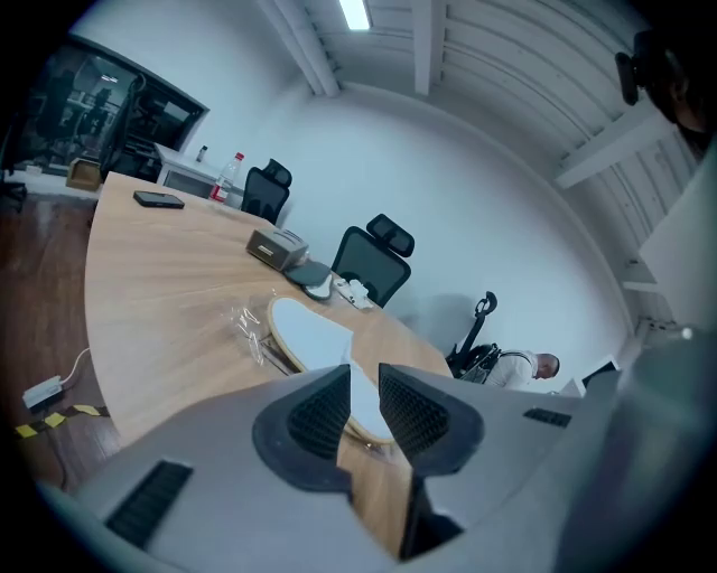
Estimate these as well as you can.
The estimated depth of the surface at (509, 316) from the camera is 4.4 feet.
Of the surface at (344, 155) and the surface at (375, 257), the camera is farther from the surface at (344, 155).
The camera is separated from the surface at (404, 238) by 3.7 feet.
